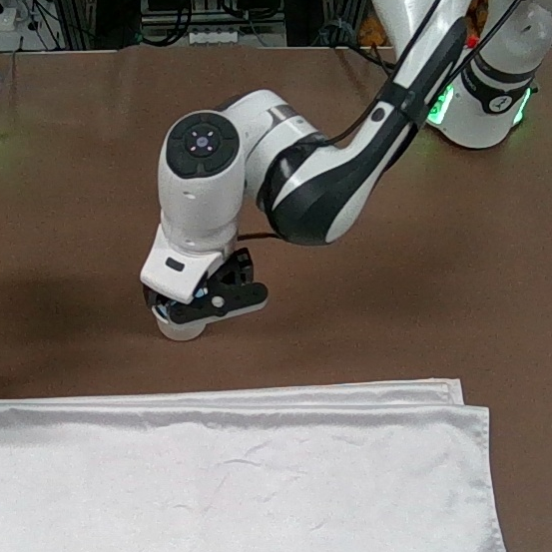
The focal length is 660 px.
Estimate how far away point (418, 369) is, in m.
1.108
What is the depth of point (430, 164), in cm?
124.5
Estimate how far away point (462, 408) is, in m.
1.074
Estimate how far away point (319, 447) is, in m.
1.060
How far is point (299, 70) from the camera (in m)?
1.317
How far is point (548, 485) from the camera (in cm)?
103.9
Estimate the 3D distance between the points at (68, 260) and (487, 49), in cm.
79.1
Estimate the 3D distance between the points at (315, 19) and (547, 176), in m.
1.461
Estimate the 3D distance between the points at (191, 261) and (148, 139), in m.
0.627
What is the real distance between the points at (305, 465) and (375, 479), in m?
0.111
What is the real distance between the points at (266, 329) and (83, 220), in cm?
39.9
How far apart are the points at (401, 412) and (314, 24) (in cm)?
182.6
